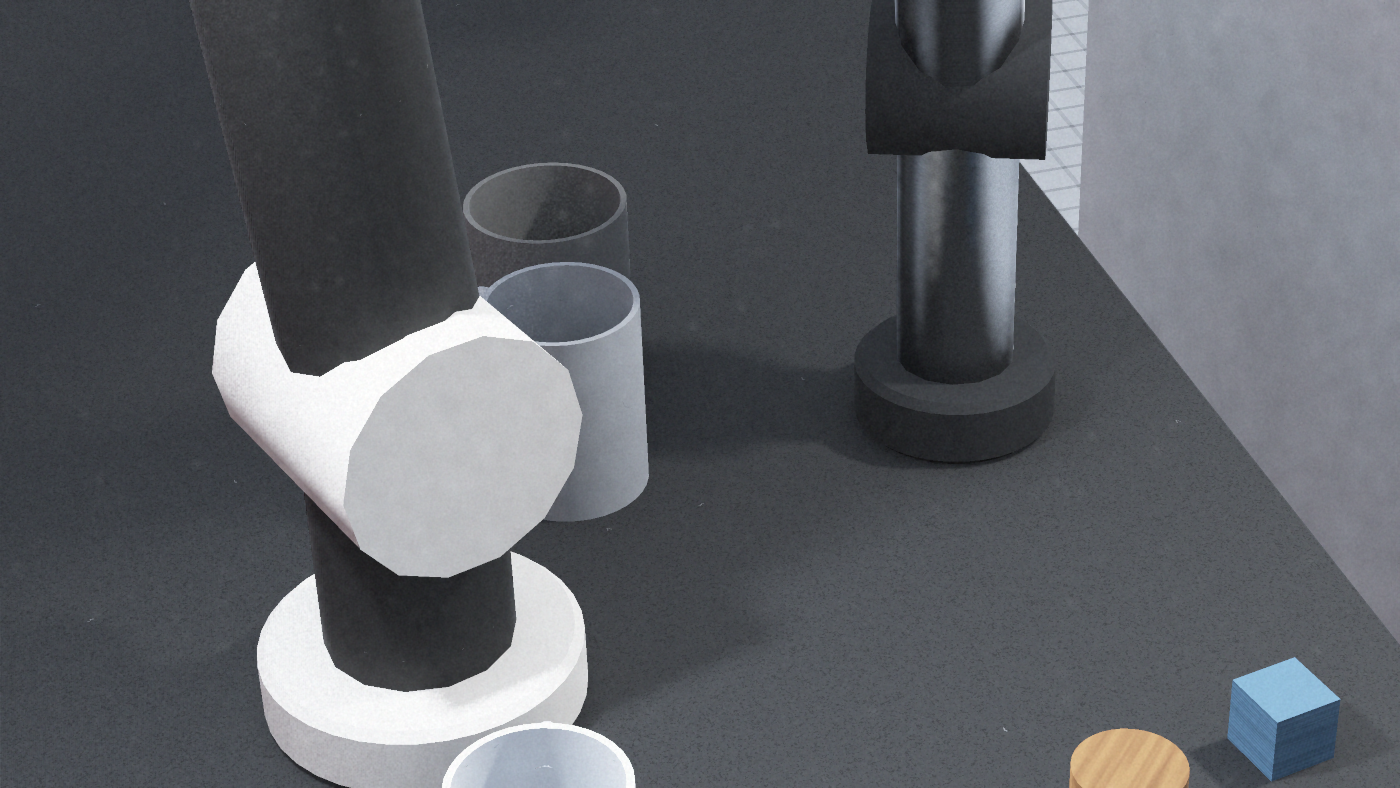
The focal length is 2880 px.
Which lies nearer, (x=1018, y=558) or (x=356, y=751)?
(x=356, y=751)

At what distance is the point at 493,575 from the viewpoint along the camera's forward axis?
1198 mm

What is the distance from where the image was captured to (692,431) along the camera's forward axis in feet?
4.666

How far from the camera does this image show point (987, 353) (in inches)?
54.36

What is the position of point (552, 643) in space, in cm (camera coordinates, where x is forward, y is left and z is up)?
(122.8, 6.3, -10.6)

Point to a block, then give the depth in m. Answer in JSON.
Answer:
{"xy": [1283, 719], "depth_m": 1.176}

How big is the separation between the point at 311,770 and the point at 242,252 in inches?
17.74

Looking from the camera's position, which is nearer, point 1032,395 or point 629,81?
point 1032,395

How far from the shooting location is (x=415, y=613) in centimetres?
118.3

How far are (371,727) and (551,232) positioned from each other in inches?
14.60

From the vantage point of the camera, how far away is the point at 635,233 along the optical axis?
1587 mm

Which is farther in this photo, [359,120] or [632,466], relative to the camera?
[632,466]

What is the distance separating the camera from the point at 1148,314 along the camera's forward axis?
229.8cm

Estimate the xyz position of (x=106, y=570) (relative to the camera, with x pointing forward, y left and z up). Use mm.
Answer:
(1341, 276, -82)

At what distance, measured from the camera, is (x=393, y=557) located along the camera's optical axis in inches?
44.59

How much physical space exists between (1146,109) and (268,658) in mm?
1178

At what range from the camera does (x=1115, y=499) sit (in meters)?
1.363

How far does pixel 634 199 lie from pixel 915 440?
0.993ft
